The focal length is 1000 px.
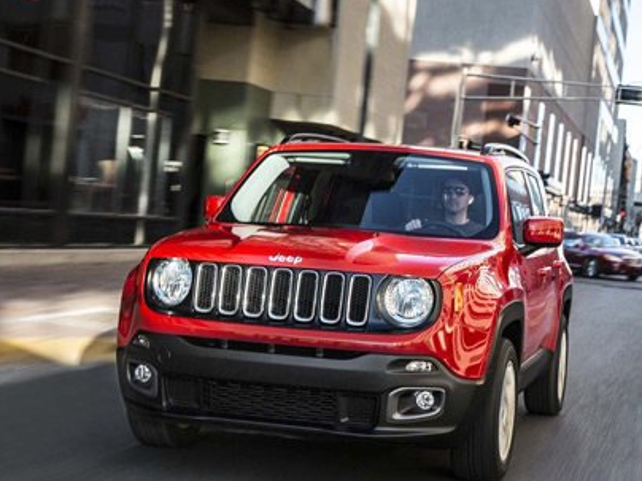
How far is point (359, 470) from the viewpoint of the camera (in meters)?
5.10

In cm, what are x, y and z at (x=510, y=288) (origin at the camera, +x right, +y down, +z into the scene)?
(98, 25, 511)

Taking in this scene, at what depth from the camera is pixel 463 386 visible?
4.49m

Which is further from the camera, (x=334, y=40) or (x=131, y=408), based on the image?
(x=334, y=40)

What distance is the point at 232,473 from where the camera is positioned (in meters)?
4.89

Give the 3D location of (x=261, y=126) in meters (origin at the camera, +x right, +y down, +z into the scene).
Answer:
(-1.48, -2.86, 25.13)

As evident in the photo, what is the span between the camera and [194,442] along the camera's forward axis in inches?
213

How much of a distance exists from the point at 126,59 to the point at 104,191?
2470 millimetres

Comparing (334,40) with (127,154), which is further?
(334,40)

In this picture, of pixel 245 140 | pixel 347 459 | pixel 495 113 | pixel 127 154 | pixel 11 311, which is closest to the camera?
pixel 347 459

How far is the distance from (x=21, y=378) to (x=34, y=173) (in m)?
9.14

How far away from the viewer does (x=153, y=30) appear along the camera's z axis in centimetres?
1934

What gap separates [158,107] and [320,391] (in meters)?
16.0

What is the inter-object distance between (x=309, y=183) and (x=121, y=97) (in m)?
13.3

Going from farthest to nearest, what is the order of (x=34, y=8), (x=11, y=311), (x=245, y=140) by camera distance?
(x=245, y=140), (x=34, y=8), (x=11, y=311)

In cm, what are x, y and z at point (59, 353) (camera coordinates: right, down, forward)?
(-210, 91, 820)

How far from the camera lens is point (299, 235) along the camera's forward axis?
506 cm

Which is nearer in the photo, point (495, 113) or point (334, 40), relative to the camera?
point (334, 40)

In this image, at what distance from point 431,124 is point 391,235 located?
51.3 metres

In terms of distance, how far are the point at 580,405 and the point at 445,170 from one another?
9.43 feet

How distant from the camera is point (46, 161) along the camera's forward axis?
1624 centimetres

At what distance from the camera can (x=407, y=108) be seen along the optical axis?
56977 mm

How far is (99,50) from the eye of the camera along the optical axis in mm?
17513
